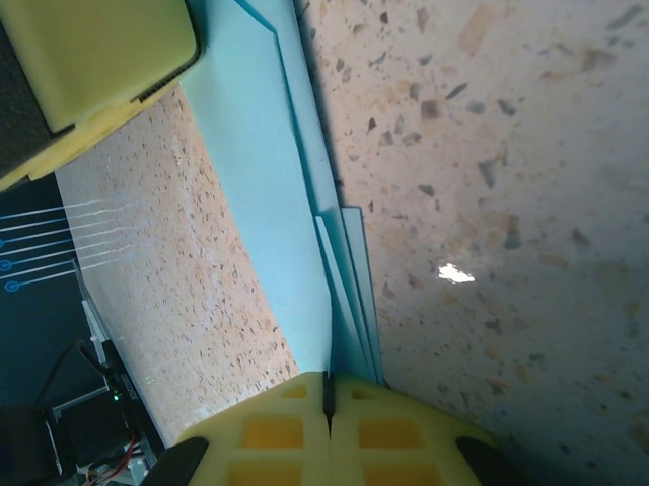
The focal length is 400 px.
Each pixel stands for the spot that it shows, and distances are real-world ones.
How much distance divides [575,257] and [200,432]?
6.0cm

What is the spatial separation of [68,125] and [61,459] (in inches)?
16.56

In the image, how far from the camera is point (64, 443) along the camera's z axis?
381 millimetres

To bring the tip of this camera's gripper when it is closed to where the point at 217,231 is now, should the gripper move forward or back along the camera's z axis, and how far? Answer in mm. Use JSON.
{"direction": "forward", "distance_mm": 38}

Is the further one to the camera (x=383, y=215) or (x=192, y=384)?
(x=192, y=384)

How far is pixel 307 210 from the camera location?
3.33 inches

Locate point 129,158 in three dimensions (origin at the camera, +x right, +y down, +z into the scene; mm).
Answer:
(-98, -44, 196)

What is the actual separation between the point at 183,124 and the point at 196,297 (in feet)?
0.239

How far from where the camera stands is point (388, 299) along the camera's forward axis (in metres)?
0.074

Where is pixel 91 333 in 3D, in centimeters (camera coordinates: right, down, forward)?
(-38.6, 14.3, 64.9)

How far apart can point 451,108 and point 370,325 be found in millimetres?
44

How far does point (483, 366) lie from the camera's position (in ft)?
0.201

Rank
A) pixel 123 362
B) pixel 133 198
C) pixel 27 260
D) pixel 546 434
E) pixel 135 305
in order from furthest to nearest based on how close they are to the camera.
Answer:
1. pixel 27 260
2. pixel 123 362
3. pixel 135 305
4. pixel 133 198
5. pixel 546 434

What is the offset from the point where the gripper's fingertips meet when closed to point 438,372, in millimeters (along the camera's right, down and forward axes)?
(18, -13, -24)

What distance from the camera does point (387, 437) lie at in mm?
69

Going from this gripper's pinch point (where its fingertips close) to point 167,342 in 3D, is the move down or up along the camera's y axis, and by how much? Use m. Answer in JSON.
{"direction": "down", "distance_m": 0.023}

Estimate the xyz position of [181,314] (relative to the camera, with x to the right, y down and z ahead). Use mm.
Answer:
(-71, 33, 195)

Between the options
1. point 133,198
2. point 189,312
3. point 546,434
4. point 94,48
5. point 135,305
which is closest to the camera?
point 546,434

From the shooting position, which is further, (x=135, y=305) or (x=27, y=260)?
(x=27, y=260)

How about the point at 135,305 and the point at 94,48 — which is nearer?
the point at 94,48

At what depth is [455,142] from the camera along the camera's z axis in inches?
2.17

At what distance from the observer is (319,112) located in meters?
0.076

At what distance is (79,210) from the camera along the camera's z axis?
0.411 meters

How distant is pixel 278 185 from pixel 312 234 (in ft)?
0.049

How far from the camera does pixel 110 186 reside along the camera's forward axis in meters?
0.254

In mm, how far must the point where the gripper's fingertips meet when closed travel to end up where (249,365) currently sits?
55

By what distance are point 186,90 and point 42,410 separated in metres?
0.421
